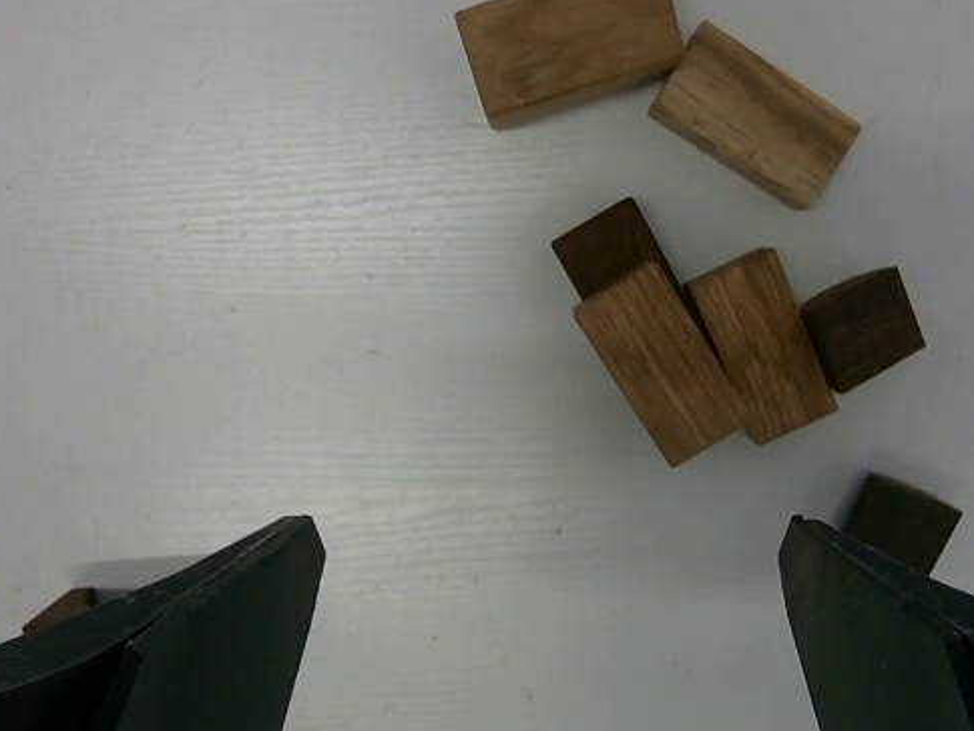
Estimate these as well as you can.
Question: Does the brown wooden block @ (746, 306) appear somewhere other than left of the photo's centre?
Answer: Yes

Question: To put the dark block @ (862, 326) at the image centre by sliding the object itself, should it move left or right?
Answer: Left

Question: Counting everything to the gripper's left as seen by the camera, is the dark block @ (862, 326) one of the things counted?
Answer: No

Question: Which side of the gripper, right or left, faces away from the mid-brown wood block @ (727, 101) in the camera image?
Answer: Left

